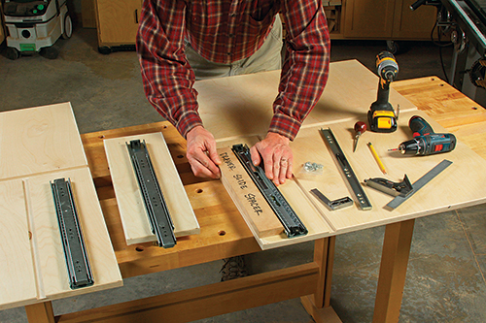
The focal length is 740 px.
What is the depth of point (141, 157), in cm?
226.0
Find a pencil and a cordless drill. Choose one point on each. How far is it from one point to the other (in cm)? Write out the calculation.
Pencil: at (376, 157), depth ≈ 225.3 cm
Cordless drill: at (381, 104), depth ≈ 242.7 cm
Gap across the image ≈ 18.2 cm
Depth gap = 242.7 − 225.3 = 17.4 cm
Total distance = √(gap across the image² + depth gap²) = √(18.2² + 17.4²) = 25.2 cm
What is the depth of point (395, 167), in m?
2.213
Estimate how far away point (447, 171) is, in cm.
218.3
